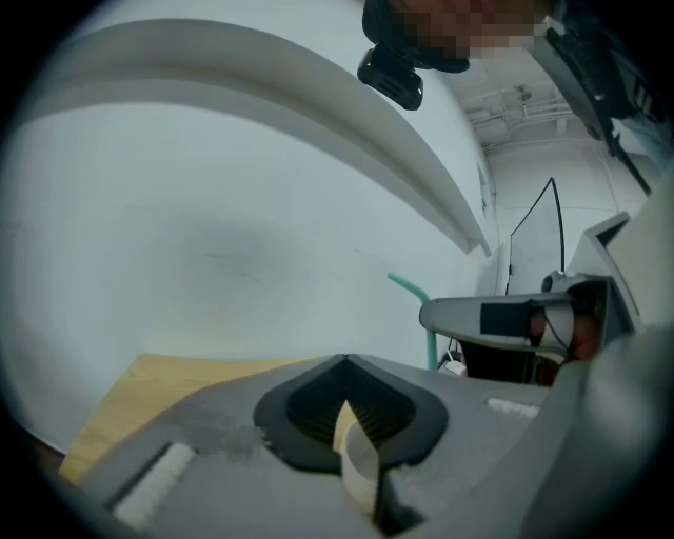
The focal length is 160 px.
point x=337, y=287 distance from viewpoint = 462 mm
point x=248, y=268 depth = 325 mm
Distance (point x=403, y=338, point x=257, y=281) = 677 mm
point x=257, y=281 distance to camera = 338 mm
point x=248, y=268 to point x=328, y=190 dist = 301 mm
